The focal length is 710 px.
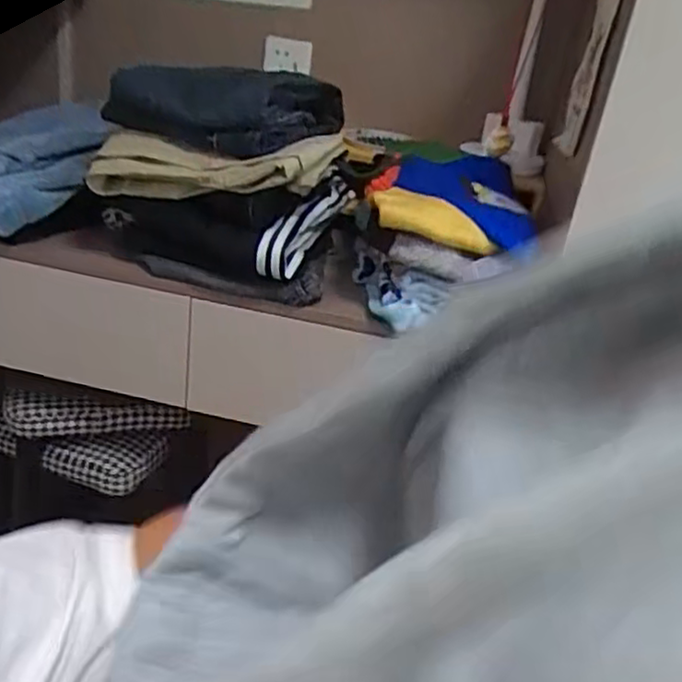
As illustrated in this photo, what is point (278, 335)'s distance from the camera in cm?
96.0

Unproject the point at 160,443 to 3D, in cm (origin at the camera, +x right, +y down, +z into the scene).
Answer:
(-30.4, 17.3, 119.3)

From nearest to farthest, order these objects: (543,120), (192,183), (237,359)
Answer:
(192,183) < (237,359) < (543,120)

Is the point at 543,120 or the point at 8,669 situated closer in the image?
the point at 8,669

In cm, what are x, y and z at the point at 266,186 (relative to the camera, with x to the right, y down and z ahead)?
(-8.7, -18.1, 83.0)

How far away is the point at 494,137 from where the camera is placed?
3.629ft

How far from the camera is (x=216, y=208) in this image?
889 millimetres

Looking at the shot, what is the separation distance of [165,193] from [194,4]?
0.77 m

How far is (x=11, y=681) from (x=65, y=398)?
3.071ft

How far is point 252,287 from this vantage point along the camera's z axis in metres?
0.93

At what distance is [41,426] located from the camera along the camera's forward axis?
1113mm

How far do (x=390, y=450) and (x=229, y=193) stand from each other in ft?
2.17

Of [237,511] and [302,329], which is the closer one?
[237,511]

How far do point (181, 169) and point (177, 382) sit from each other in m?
0.30

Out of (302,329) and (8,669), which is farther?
(302,329)

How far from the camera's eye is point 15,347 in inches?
39.68

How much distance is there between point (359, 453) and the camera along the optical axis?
0.26 metres

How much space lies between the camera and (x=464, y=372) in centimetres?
23.0

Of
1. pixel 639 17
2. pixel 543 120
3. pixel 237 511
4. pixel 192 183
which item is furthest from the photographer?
pixel 543 120

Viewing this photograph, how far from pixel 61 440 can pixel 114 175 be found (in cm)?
47.4

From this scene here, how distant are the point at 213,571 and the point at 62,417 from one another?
961 millimetres

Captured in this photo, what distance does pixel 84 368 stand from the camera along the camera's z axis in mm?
1006

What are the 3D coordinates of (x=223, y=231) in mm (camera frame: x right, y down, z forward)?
(-150, -139, 903)
